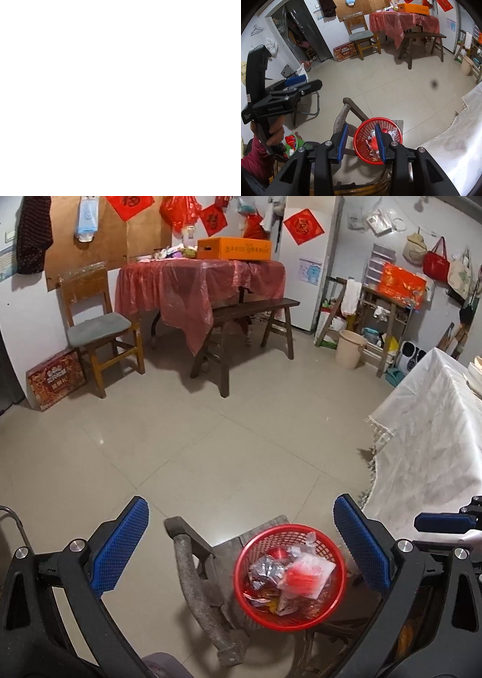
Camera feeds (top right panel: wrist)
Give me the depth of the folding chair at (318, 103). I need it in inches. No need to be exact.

46

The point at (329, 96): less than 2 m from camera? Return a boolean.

true

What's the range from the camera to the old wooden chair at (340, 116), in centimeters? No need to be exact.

39

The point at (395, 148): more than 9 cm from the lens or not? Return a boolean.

false

